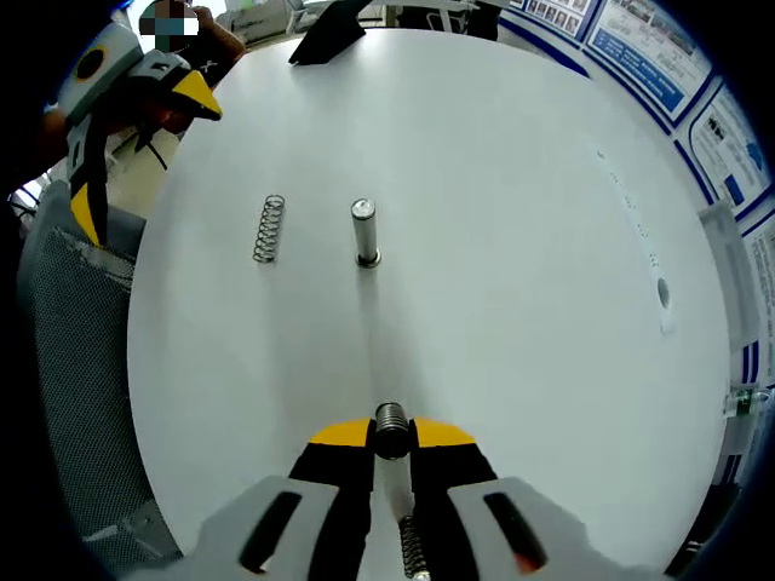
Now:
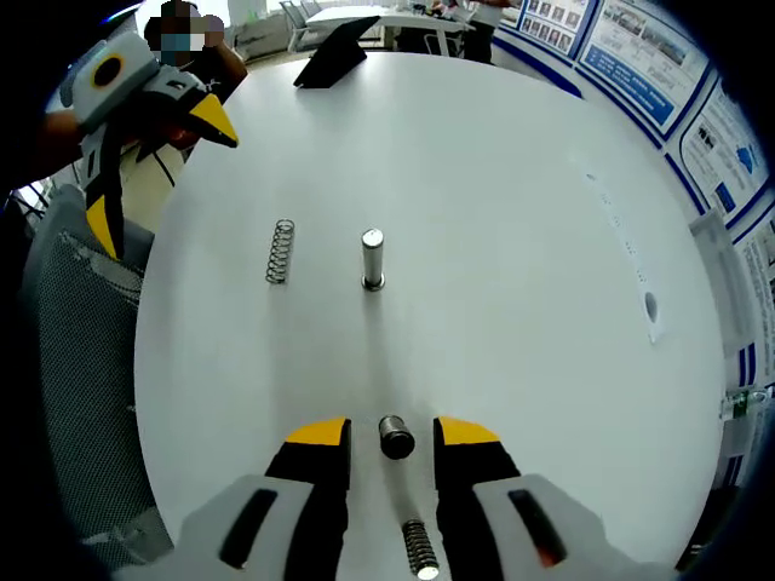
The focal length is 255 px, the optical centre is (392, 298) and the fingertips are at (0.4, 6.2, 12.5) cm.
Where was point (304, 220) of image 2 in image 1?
[296, 198]
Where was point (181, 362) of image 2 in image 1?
[175, 350]
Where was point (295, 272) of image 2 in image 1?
[285, 249]
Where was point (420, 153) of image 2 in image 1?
[421, 128]
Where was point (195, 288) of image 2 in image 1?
[186, 272]
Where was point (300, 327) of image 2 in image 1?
[292, 308]
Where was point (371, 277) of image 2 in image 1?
[365, 253]
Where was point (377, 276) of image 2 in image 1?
[372, 252]
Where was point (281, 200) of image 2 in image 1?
[273, 177]
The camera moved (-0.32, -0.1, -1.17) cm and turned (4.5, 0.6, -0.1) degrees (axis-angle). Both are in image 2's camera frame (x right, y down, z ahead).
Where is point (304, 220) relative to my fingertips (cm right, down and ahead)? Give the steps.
Match in image 1: (296, 198)
Lens distortion: small
Without the rotation = (296, 198) rotated by (-4.5, -0.6, 0.1) degrees = (296, 220)
Shift in x = 296 - 304 = -8 px, too small to triangulate
Estimated depth ≈ 20.2 cm
Right of the camera ≈ -7.5 cm
Down from the camera ≈ -6.6 cm
Offset = (right, down, depth) - fingertips = (-7.5, -6.6, 20.2) - (0.4, 6.2, 12.5) = (-7.9, -12.8, 7.7) cm
Between the fingers? no
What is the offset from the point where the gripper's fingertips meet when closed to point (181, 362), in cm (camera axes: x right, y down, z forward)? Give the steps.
Match in image 1: (175, 350)
Lens distortion: too large to triangulate
Estimated depth ≈ 15.1 cm
Right of the camera ≈ -17.3 cm
Down from the camera ≈ 5.2 cm
Offset = (right, down, depth) - fingertips = (-17.3, 5.2, 15.1) - (0.4, 6.2, 12.5) = (-17.7, -1.0, 2.6) cm
Between the fingers? no
